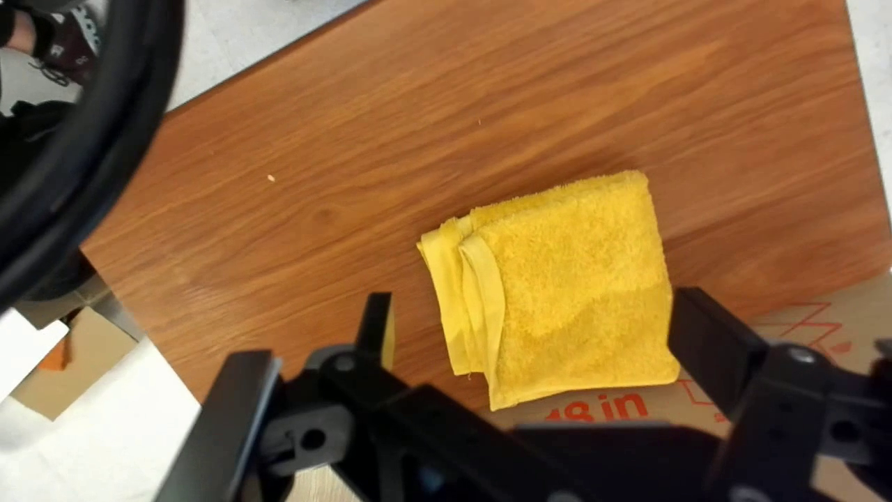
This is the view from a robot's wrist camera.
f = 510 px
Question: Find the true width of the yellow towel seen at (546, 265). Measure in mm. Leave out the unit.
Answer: 181

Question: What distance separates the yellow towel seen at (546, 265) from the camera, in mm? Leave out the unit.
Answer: 396

